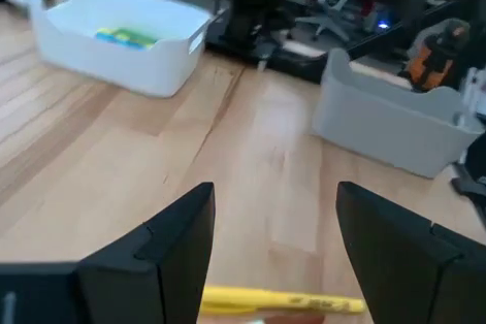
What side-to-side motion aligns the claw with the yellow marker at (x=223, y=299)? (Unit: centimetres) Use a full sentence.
The lateral offset of the yellow marker at (x=223, y=299) from the gripper fingertips is 3 centimetres left.
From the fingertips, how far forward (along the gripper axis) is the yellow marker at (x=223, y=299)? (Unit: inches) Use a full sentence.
The yellow marker at (x=223, y=299) lies ahead of the gripper tips, along the gripper axis, by 3 inches.
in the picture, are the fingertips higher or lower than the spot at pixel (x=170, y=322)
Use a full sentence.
The fingertips are higher in the picture.
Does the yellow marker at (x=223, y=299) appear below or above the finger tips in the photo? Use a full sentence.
The yellow marker at (x=223, y=299) appears below the finger tips in the photo.
